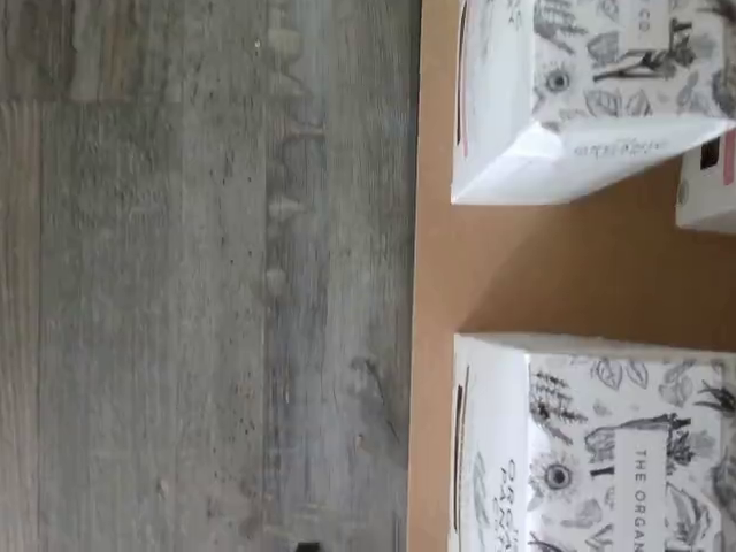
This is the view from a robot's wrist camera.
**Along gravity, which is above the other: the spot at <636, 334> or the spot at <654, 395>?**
the spot at <654, 395>

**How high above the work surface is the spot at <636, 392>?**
18.7 centimeters

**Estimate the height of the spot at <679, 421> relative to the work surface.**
18.8 centimeters

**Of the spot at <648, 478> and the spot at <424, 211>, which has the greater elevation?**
the spot at <648, 478>

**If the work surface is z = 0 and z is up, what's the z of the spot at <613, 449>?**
18.8 centimeters

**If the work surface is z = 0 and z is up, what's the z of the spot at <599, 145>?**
16.9 centimeters

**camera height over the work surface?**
39.0 centimeters

